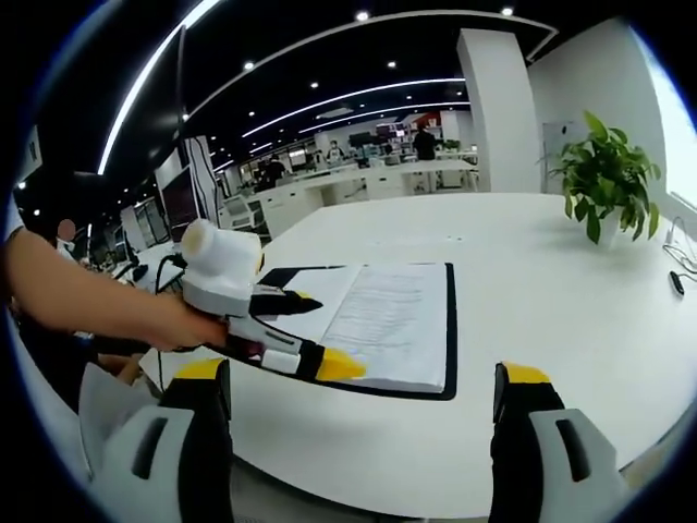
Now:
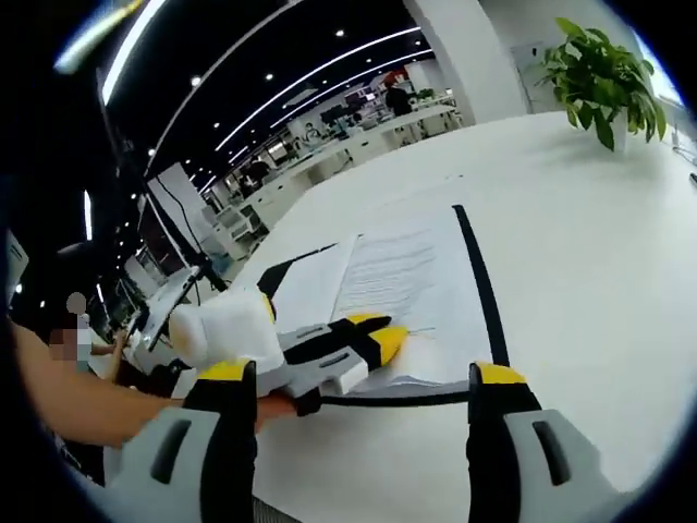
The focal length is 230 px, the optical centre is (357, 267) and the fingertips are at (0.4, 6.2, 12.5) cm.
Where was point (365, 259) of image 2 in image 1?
[366, 285]
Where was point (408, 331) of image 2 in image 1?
[389, 345]
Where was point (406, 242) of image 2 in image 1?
[401, 281]
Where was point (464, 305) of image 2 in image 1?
[434, 340]
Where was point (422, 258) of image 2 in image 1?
[411, 297]
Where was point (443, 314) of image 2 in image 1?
[418, 340]
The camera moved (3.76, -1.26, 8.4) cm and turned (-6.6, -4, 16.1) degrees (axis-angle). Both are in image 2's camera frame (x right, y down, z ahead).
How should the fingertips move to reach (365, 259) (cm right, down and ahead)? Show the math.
Match in image 1: (366, 285)
Lens distortion: small
Without the rotation = (366, 285) rotated by (6.6, 4, -16.1) degrees = (383, 253)
Parallax in x = 383 - 365 = 18 px
Pixels from centre = 383 - 357 = 26 px
Depth = (focal length × move right - pixels from centre × move ahead) / parallax = (230 × 3.76 - 26 × 8.4) / 18 = (864.8 - 218.4) / 18 = 646.4 / 18 = 35.9 cm
Right of the camera = (x - centre x) × depth / focal length = (365 - 357) × 35.9 / 230 = 1.2 cm
Down from the camera = (y - centre y) × depth / focal length = (259 - 267) × 35.9 / 230 = -1.2 cm
Offset = (right, down, depth) - fingertips = (1.2, -1.2, 35.9) - (0.4, 6.2, 12.5) = (0.8, -7.4, 23.4) cm
Would the fingertips close on that exact spot? no
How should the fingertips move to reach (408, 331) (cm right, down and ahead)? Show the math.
Match in image 1: (389, 345)
Lens distortion: small
Without the rotation = (389, 345) rotated by (6.6, 4, -16.1) degrees = (421, 304)
Parallax in y = 304 - 331 = -27 px
Pixels from centre = 304 - 267 = 37 px
Depth = (focal length × move down - pixels from centre × move ahead) / parallax = (230 × (-1.26) - 37 × 8.4) / (-27) = (-289.8 - 310.8) / (-27) = -600.6 / (-27) = 22.2 cm
Right of the camera ≈ 5.2 cm
Down from the camera ≈ 6.5 cm
Offset = (right, down, depth) - fingertips = (5.2, 6.5, 22.2) - (0.4, 6.2, 12.5) = (4.8, 0.3, 9.7) cm
Would the fingertips close on that exact spot? no
